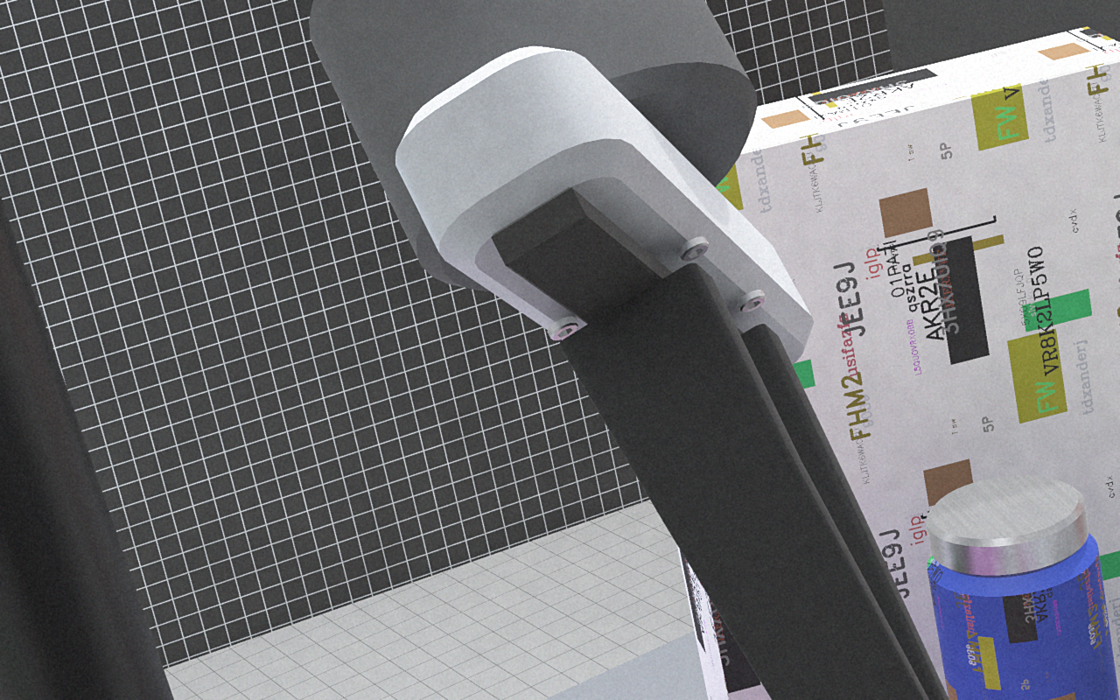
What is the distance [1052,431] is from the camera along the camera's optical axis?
37.67 inches

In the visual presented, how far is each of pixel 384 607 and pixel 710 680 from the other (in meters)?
2.248

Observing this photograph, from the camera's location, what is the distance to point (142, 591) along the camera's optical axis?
3.151 m

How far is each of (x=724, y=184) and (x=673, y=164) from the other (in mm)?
504

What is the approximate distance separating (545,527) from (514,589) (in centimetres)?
15.5

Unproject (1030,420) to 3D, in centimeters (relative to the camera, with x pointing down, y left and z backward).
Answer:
(2.7, -17.7, -95.4)

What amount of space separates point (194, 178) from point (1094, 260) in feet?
7.243

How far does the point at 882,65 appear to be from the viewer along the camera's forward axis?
10.988 feet

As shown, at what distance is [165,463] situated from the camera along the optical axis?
10.238ft

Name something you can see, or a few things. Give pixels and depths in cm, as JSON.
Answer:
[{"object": "jar", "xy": [1019, 593], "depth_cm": 87.3}]

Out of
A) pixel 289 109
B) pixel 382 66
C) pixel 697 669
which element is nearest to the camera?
pixel 382 66

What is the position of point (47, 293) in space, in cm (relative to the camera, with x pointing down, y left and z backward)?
(-6.7, 61.1, -301.4)

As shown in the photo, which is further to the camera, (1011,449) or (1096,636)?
(1011,449)

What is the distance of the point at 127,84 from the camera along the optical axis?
2.986m

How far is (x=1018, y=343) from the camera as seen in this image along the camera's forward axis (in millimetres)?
943

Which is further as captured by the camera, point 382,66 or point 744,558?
point 382,66

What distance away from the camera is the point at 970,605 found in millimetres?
882

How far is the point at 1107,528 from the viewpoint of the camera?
0.973 meters
